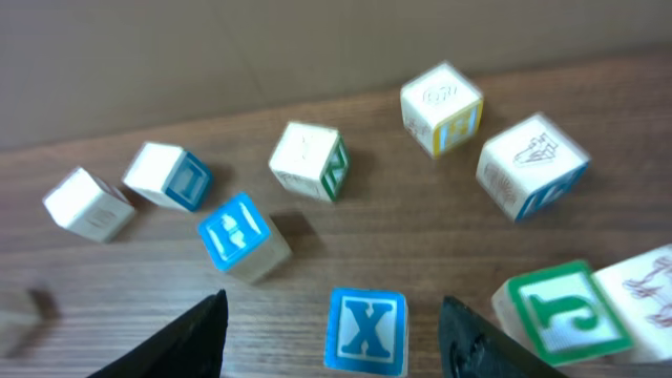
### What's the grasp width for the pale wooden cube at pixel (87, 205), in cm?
It's about 4.5 centimeters across.

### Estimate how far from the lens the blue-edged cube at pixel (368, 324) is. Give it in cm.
Close to 12.9 centimeters.

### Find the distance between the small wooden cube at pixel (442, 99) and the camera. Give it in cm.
It's about 17.3 centimeters away.

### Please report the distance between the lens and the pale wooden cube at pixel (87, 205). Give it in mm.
That's 202 millimeters.

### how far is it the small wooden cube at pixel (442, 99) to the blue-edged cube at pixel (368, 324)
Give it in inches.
Somewhere around 4.5 inches.

